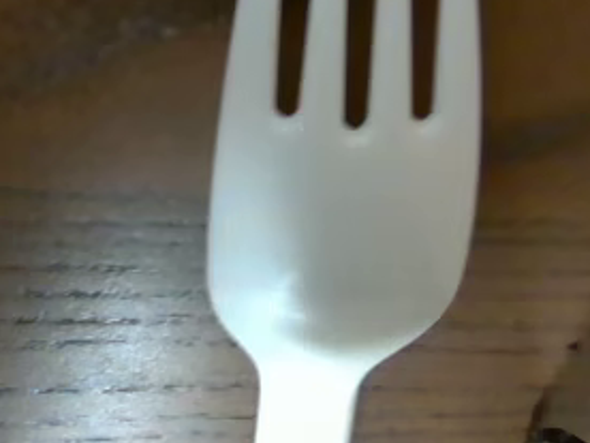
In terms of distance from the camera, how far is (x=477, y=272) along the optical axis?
0.086 m

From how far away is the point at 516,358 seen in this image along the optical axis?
93 mm

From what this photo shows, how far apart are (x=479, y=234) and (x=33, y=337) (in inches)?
2.20

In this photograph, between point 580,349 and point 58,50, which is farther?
point 580,349

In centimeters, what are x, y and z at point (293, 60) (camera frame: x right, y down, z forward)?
(0.0, -1.6, 7.0)

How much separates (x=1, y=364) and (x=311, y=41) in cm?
5.6

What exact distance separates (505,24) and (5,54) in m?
0.050

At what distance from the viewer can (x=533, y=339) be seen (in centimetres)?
9.1

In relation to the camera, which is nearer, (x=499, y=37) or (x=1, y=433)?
(x=499, y=37)

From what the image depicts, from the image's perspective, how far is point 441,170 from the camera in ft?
0.249

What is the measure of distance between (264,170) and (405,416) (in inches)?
1.70

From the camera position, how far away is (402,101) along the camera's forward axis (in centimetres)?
7.2

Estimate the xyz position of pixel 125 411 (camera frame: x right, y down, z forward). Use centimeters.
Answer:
(-2.3, 2.6, 9.2)

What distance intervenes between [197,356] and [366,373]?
0.073 feet

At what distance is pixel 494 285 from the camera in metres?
0.087

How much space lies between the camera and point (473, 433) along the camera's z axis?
99 mm

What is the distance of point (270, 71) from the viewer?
0.070m

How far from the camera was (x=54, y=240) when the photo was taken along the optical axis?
0.257 feet

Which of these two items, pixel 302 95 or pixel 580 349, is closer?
pixel 302 95

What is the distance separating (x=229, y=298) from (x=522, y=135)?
0.037 m

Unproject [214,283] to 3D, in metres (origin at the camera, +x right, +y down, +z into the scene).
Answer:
(-0.009, 0.007, 0.080)
